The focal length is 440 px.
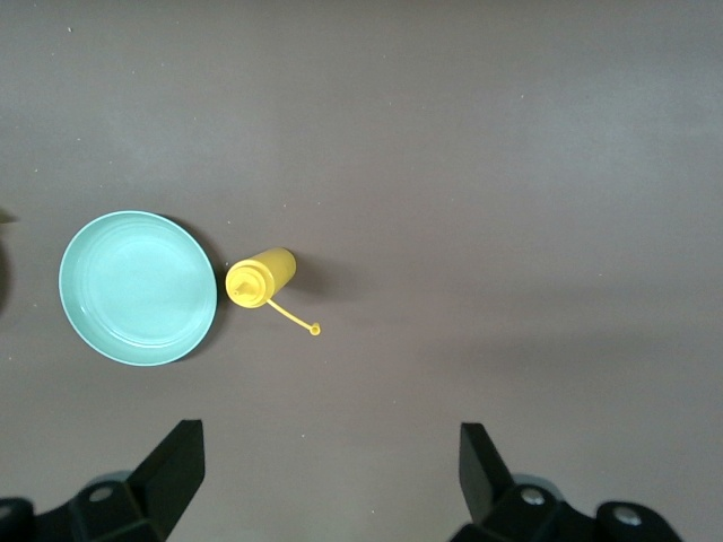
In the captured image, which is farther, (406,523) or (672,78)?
(406,523)

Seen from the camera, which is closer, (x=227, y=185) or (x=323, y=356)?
(x=227, y=185)

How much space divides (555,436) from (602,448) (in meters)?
0.07

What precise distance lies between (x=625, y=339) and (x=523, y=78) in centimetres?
35.8

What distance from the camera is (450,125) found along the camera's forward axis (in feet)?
1.73

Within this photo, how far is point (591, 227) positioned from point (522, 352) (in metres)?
0.18

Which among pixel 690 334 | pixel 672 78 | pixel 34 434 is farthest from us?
pixel 34 434

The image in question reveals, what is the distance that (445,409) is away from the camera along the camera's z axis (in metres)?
0.59

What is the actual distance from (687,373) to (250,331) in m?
0.58

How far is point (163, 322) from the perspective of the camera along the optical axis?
56.8 centimetres

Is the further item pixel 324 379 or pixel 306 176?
pixel 324 379

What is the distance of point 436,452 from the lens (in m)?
0.60

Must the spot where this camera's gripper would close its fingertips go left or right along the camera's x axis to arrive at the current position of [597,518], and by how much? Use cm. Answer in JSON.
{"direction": "right", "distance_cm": 6.3}

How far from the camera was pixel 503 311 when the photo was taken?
56.5 centimetres

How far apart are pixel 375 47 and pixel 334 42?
49 millimetres

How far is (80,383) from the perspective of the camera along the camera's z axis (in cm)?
59.2

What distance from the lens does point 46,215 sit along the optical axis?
0.56m

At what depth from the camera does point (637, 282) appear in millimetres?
556

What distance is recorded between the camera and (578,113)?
0.52 metres

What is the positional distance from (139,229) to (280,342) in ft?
0.75

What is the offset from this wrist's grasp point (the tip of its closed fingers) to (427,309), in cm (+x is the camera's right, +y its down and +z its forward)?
(9.2, -1.2, 40.2)

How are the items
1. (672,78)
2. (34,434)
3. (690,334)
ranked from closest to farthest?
(672,78)
(690,334)
(34,434)

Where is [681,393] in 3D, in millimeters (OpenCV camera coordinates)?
(425, 162, 580)

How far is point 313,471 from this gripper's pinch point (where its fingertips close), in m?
0.50

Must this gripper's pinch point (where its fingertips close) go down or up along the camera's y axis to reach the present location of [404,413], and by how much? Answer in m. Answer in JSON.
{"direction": "down", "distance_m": 0.131}

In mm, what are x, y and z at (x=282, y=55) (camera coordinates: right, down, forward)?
(-97, -259, 518)

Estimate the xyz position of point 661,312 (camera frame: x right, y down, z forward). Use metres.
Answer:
(0.386, 0.051, 0.563)
